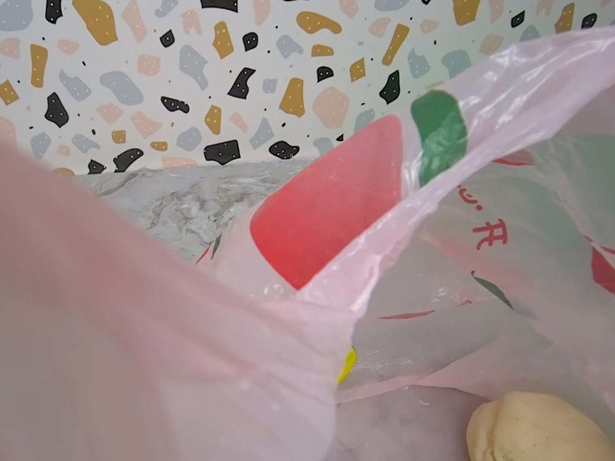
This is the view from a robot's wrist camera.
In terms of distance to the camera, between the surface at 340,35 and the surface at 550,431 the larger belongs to the surface at 340,35.
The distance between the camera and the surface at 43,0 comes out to 47.0 cm.
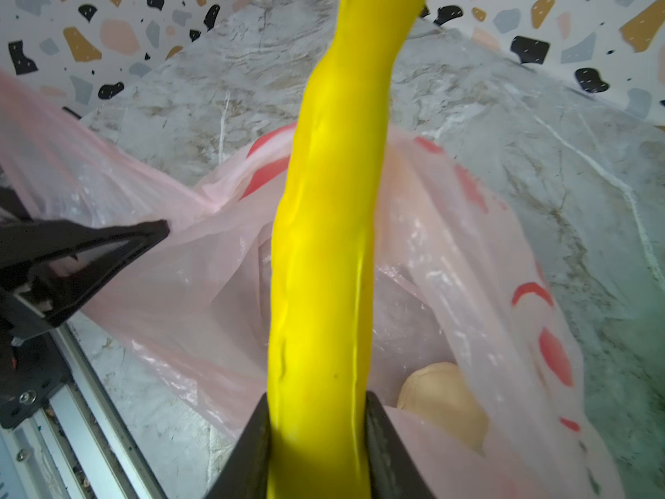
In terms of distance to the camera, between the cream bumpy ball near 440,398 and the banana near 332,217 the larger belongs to the cream bumpy ball.
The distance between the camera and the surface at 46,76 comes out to 43.3 cm.
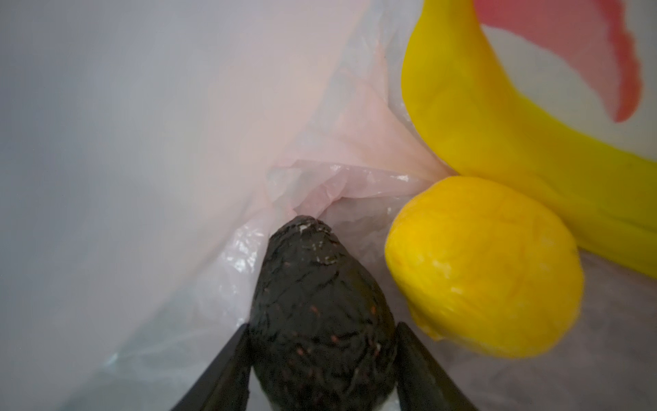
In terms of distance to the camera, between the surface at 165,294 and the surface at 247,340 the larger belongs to the surface at 165,294.
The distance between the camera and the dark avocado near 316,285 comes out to 7.7 cm.
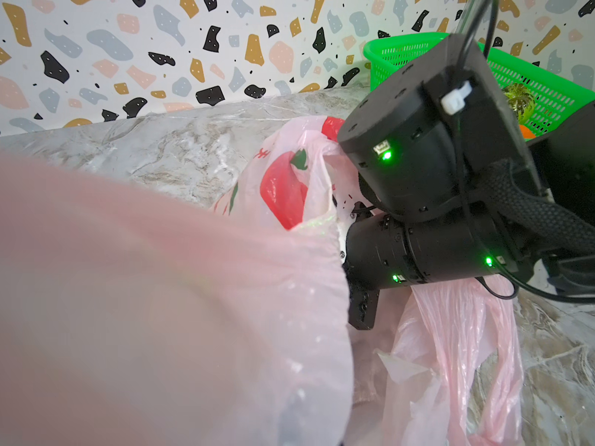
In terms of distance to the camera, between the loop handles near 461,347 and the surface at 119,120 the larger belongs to the surface at 119,120.
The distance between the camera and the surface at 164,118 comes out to 50.8 cm.
